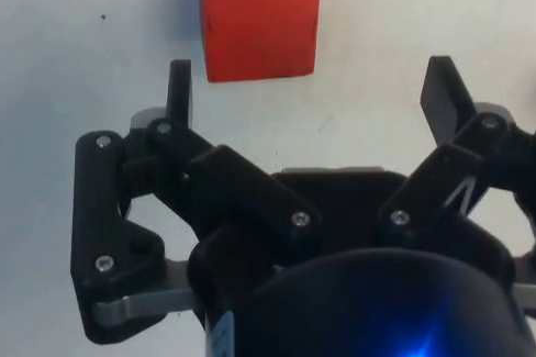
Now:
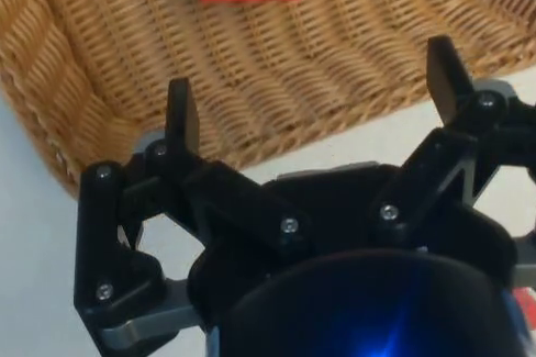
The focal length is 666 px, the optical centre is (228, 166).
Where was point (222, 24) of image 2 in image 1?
out of view
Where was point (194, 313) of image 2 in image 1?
on the gripper
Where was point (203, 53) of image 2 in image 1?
out of view
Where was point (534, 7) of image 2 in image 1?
out of view
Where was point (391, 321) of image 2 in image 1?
on the gripper
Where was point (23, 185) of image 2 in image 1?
out of view
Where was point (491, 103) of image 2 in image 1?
moved
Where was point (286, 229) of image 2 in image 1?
moved
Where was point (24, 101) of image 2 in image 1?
out of view
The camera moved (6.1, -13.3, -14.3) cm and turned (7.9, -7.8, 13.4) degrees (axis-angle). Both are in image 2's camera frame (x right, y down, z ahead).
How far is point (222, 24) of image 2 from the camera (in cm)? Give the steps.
Same point in image 1: out of view, so can't triangulate
Depth: about 38.4 cm
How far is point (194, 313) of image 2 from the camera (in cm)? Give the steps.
Same point in image 1: it moves with the camera, so can't triangulate
Depth: about 14.7 cm
